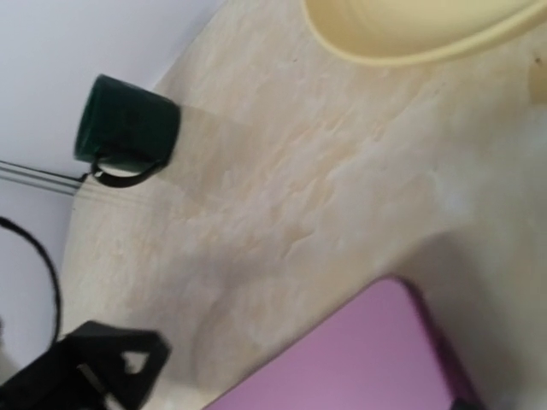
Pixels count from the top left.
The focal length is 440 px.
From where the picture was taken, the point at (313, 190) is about 8.8 in away.
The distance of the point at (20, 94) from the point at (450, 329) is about 27.5 in.
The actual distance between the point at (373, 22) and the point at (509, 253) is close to 4.9 in.
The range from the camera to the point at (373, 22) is 7.7 in.
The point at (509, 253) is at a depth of 5.1 in.
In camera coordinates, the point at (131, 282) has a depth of 17.4 in.
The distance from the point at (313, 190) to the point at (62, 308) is 28.3 in.
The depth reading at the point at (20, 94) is 24.5 in.
